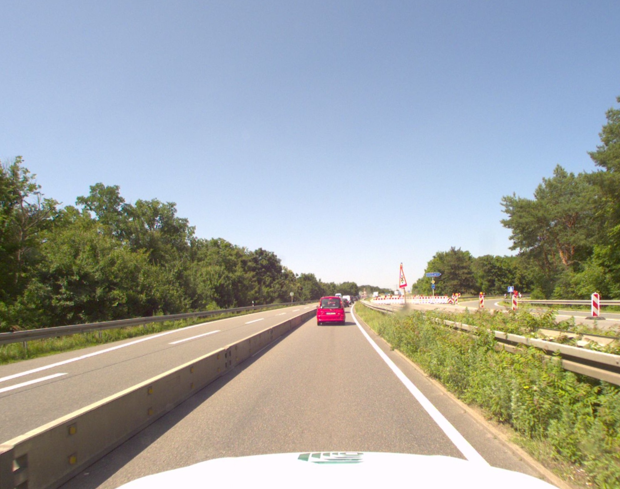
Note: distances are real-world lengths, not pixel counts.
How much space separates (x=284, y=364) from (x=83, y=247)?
18.6m

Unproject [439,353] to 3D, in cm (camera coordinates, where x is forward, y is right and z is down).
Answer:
(708, 236, 196)

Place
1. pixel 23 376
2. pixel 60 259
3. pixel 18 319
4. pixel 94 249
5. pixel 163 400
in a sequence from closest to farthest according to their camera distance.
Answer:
pixel 163 400 → pixel 23 376 → pixel 18 319 → pixel 60 259 → pixel 94 249

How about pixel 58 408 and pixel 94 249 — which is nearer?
pixel 58 408

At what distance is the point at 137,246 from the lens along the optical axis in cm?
5322

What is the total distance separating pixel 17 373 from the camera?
881 cm

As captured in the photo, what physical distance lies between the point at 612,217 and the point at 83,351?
37.2 metres

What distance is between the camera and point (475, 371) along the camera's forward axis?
5.52 metres

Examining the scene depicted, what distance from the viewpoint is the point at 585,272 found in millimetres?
37469

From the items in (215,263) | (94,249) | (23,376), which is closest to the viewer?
(23,376)

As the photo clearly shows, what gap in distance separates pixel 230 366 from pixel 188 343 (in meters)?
6.21

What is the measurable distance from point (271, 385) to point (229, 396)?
2.78ft

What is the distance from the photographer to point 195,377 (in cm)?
648

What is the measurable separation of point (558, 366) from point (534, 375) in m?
0.33

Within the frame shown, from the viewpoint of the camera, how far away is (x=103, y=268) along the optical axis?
23088 mm

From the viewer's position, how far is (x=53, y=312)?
2084 centimetres

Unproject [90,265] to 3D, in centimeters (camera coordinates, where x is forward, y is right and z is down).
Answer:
(2291, -1215, 126)

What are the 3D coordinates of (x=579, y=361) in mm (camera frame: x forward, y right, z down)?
(4276, 3017, 1289)

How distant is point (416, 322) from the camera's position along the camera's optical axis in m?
10.2

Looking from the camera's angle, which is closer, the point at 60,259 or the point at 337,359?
the point at 337,359

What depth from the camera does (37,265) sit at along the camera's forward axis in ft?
81.1

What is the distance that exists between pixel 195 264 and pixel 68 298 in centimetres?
3541

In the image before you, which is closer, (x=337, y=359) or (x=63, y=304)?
(x=337, y=359)
